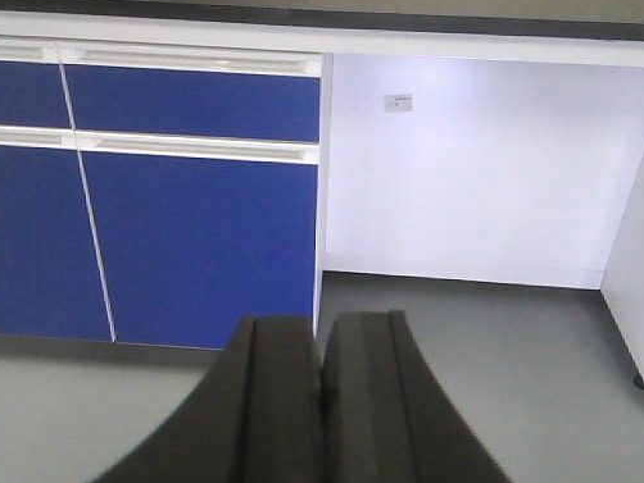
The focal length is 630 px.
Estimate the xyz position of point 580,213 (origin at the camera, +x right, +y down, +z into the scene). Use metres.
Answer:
(0.560, -0.062, 1.380)

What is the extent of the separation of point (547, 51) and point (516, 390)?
0.67 metres

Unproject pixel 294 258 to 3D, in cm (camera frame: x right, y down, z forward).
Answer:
(-4.7, 2.9, 110.9)

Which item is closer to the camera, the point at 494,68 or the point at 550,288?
the point at 494,68

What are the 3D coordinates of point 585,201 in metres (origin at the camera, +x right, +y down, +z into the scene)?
(0.564, -0.086, 1.362)

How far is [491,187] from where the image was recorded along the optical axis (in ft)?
4.48

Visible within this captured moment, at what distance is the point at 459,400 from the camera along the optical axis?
4.013ft

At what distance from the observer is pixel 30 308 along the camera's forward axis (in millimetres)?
1215

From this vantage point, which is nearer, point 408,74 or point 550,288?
point 408,74

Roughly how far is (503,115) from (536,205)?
0.23 meters

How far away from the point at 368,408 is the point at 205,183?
3.191ft

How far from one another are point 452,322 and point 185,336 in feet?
1.87

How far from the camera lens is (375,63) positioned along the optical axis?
1.23 metres

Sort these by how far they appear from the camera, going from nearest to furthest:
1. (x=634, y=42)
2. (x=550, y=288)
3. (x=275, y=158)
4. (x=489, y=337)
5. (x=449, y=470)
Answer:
1. (x=449, y=470)
2. (x=634, y=42)
3. (x=275, y=158)
4. (x=489, y=337)
5. (x=550, y=288)

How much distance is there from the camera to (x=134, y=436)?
1.16 m

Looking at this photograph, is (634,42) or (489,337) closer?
(634,42)

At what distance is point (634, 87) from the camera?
1.21 metres

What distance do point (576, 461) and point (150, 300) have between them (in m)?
0.80

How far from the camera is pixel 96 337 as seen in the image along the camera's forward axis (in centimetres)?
124.8

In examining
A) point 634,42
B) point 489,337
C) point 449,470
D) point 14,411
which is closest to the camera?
point 449,470

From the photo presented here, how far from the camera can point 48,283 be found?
1.18 meters

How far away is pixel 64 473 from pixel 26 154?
53.5 cm

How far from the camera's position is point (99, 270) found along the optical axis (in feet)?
3.78
